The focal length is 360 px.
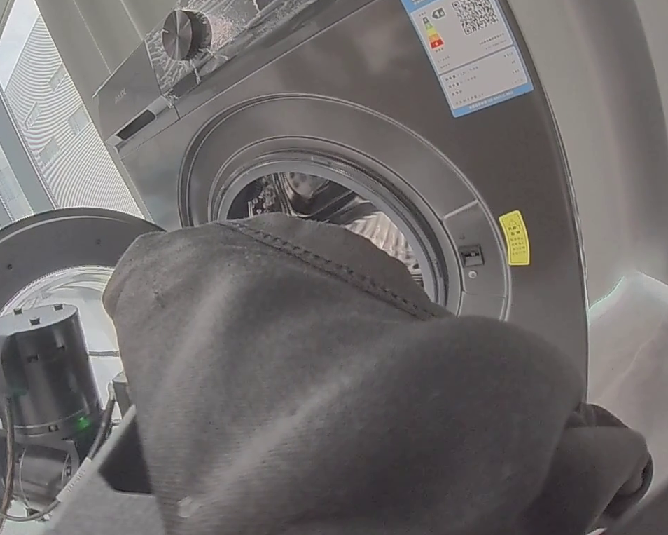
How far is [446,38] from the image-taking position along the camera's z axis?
9.85 inches

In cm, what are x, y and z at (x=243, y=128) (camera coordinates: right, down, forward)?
(-9.9, -15.7, 38.7)

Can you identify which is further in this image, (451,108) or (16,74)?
(16,74)

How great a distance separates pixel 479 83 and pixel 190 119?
0.330m

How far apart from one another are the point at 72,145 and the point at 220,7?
201.3 cm

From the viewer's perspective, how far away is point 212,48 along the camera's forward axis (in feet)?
1.040

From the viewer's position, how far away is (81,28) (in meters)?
0.797

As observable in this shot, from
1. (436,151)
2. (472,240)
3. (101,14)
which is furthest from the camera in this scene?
(101,14)

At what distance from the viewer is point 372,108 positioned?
311mm

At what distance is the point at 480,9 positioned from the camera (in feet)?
0.749

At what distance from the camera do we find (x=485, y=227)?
1.128 feet

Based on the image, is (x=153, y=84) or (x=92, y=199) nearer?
(x=153, y=84)

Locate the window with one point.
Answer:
[0,43]

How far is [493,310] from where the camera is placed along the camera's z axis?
0.394m

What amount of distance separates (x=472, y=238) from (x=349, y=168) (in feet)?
0.449

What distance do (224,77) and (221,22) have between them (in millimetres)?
61

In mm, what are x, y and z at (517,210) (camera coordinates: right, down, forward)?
(160, -42, 317)

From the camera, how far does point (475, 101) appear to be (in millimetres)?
274
